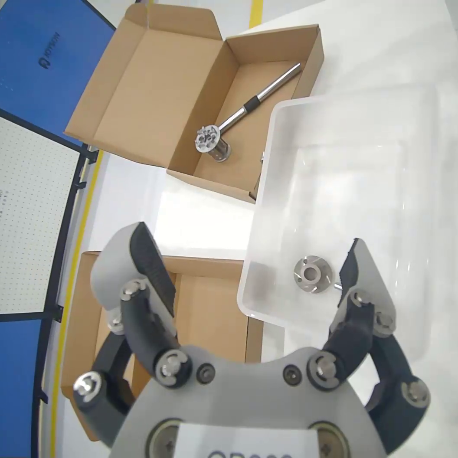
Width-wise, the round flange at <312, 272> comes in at 55 mm.
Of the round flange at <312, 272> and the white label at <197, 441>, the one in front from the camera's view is the white label.
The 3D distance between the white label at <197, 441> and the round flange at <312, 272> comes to 283 mm.
